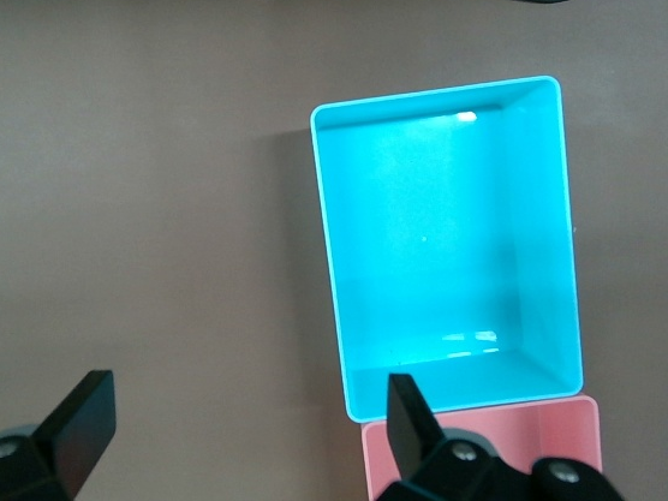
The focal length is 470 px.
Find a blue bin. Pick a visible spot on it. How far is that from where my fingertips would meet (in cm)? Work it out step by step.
Where the fingertips would meet: pixel (255, 383), depth ≈ 16.4 cm
Blue bin: pixel (442, 183), depth ≈ 54.8 cm
Forward = object depth - fingertip depth = 54.8 - 16.4 = 38.4 cm
Right of the fingertips ≈ 19.5 cm
Down from the fingertips ≈ -9.7 cm
Straight-line distance = √(forward² + right² + down²) = √(38.4² + 19.5² + (-9.7)²) = 44.1 cm
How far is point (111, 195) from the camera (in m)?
0.551
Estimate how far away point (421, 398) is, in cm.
13.1
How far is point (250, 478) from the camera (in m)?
0.575
